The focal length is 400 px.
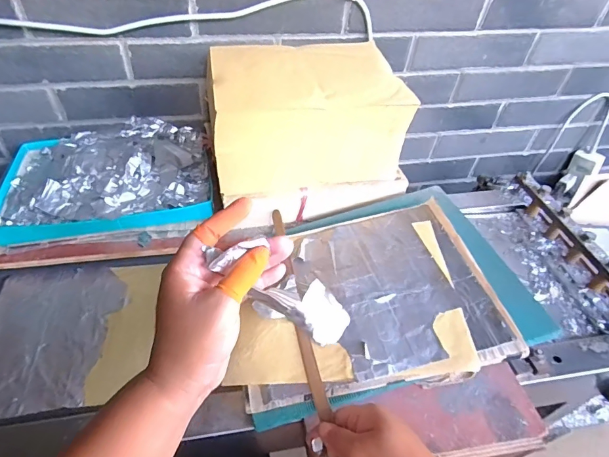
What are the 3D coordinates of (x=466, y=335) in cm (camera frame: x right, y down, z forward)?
(15.7, 10.5, 40.3)

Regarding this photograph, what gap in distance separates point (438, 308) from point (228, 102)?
1.057ft

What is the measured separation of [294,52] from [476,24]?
0.328 m

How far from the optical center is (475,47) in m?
0.710

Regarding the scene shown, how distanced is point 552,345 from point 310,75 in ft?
1.453

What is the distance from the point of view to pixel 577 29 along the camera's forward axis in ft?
2.387

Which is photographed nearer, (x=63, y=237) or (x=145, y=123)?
(x=63, y=237)

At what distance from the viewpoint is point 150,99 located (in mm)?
642

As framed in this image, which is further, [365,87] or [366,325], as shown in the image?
[365,87]

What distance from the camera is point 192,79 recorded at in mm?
633

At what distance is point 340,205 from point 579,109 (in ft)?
2.038

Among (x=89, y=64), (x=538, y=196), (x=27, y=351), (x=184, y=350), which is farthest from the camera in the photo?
(x=538, y=196)

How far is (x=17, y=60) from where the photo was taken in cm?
54.4

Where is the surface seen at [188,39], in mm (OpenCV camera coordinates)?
(-176, -285, 589)

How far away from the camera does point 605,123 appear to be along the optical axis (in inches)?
34.97

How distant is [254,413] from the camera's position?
38.1 centimetres

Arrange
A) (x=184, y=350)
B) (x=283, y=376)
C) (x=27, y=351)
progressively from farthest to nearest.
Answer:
1. (x=27, y=351)
2. (x=283, y=376)
3. (x=184, y=350)

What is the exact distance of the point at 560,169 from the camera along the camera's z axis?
97.0 cm

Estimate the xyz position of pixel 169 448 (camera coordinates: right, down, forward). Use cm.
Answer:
(-9.4, 15.3, 27.0)

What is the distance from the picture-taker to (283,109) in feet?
1.501

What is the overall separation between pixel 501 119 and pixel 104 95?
2.454ft

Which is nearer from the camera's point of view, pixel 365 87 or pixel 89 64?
pixel 365 87

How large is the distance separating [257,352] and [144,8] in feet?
1.598
